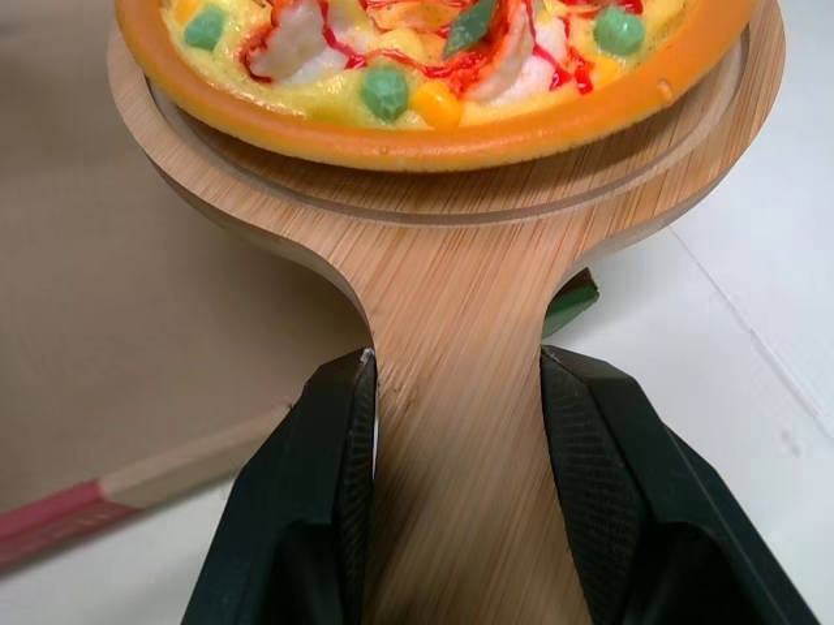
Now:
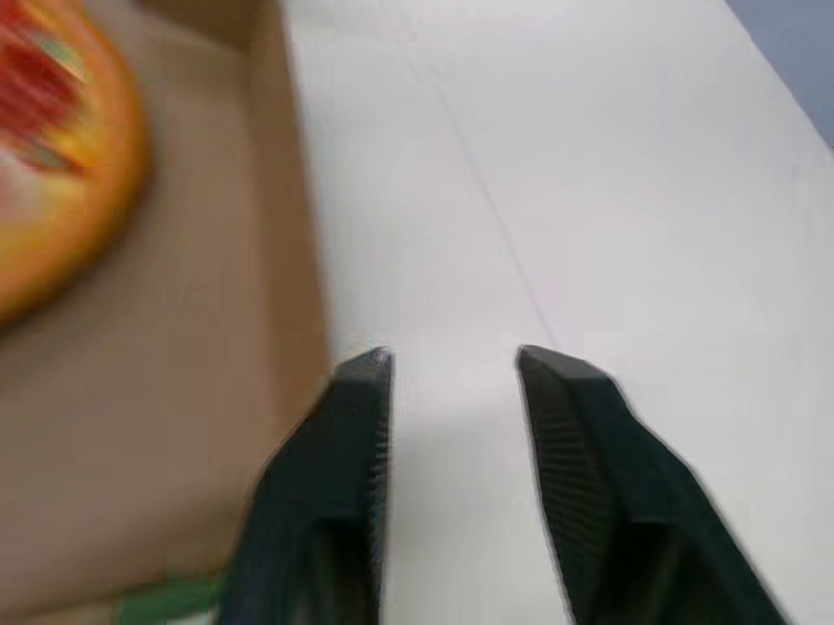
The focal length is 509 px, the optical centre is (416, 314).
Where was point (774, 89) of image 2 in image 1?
out of view
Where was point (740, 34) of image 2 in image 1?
out of view
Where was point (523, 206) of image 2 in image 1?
hidden
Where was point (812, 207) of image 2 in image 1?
out of view
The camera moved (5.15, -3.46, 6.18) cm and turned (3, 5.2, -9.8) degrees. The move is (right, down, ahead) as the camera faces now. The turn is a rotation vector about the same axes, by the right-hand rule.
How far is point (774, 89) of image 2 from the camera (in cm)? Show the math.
Match in image 1: out of view, so can't triangulate
Depth by eye: about 45.1 cm
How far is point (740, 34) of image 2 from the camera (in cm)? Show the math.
Match in image 1: out of view, so can't triangulate
Depth by eye: about 47.4 cm
